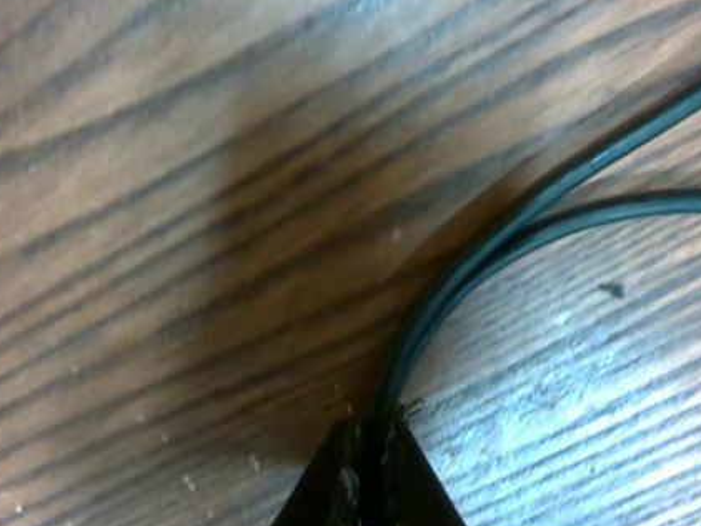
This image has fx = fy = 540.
**please estimate depth for the spot at x=482, y=162
A: 12.4 centimeters
B: 18.5 centimeters
C: 8.4 centimeters
D: 5.6 centimeters**
C

**Along the viewing direction, how far away is the spot at x=495, y=338?
A: 9.1 centimeters
B: 20.5 centimeters
C: 6.1 centimeters
D: 13.6 centimeters**
A

**In this picture, how far from the camera is the spot at x=159, y=7?
A: 5.0 centimeters
B: 7.9 centimeters**
B

